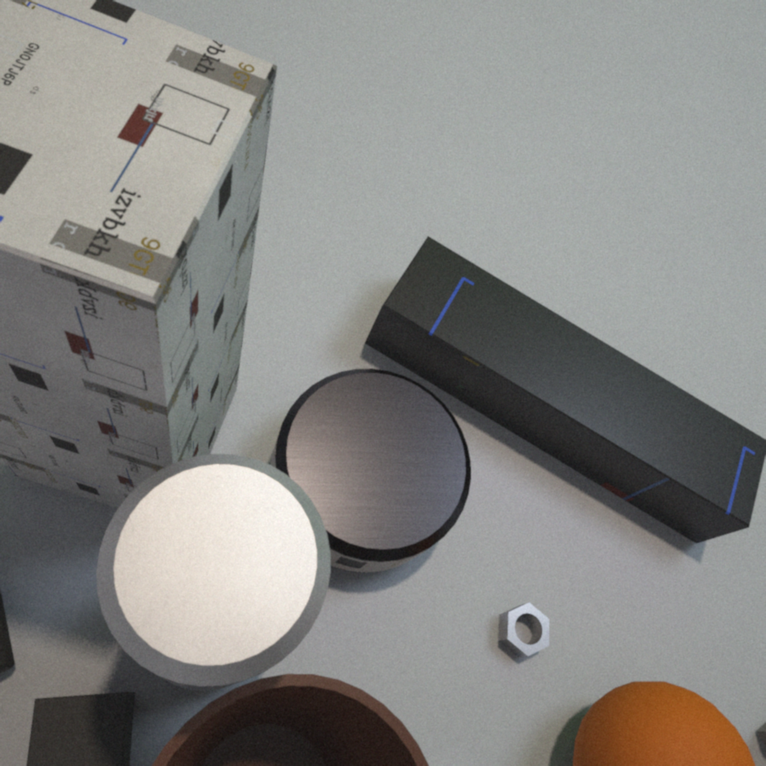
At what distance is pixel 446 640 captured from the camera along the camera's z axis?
290mm

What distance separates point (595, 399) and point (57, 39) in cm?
25.5

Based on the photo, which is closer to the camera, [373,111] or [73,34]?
[73,34]

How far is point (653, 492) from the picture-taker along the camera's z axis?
0.322 metres

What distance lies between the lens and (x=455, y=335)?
310mm

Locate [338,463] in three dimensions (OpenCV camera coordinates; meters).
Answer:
(-0.018, 0.033, 0.274)

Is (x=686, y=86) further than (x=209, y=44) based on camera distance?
Yes

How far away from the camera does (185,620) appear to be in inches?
5.75

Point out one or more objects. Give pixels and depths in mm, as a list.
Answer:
- box (571, 394): 312 mm

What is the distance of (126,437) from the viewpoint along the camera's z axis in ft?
0.635

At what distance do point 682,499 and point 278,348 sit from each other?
0.205 m

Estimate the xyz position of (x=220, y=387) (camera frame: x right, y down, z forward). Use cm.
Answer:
(-6.1, 0.2, 25.3)

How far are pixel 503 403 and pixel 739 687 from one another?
0.172m

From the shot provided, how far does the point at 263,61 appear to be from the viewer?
151 millimetres

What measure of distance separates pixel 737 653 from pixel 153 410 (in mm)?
300

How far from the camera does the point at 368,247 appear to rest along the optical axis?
0.367 m

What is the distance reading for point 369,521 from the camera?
0.267 metres

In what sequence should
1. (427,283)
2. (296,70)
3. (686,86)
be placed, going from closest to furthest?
(427,283), (296,70), (686,86)
